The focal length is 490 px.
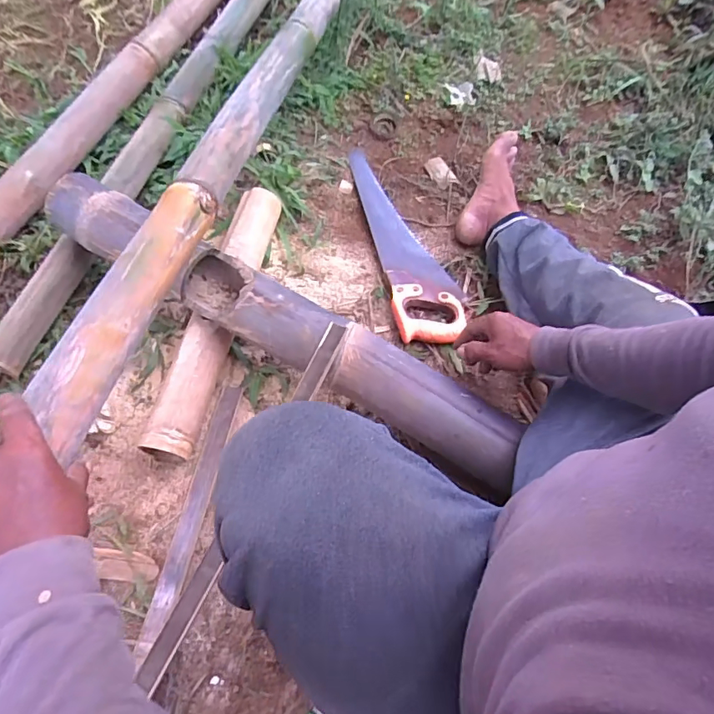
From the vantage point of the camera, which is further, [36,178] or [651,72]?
[651,72]

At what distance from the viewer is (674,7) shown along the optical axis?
1.144 m

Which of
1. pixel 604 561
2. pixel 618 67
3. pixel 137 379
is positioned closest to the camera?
pixel 604 561

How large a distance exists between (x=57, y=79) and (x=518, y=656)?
52.96 inches

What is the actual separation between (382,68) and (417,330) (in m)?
0.651

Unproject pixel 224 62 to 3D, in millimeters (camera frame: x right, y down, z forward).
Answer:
(-271, -605, 1046)

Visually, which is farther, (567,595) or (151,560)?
(151,560)

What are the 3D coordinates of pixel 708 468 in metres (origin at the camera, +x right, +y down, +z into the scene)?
(0.144, 0.046, 0.198)

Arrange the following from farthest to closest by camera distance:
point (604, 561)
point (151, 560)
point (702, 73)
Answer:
point (702, 73), point (151, 560), point (604, 561)

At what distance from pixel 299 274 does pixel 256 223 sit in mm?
112

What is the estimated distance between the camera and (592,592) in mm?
183

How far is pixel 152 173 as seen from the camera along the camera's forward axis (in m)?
0.978

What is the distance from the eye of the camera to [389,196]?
97.1 cm

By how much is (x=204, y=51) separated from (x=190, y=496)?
2.888 feet

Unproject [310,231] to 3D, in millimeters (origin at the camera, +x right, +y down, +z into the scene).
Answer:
(-86, -235, 940)

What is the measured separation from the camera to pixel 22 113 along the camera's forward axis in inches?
40.80

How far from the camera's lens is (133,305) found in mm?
483

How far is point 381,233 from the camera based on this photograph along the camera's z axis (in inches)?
35.71

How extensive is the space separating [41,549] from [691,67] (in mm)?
1330

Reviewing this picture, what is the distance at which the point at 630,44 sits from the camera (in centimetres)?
116.2

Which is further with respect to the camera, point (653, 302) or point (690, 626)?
point (653, 302)

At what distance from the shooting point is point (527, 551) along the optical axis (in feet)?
0.824

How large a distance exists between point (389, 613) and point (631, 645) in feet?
0.576
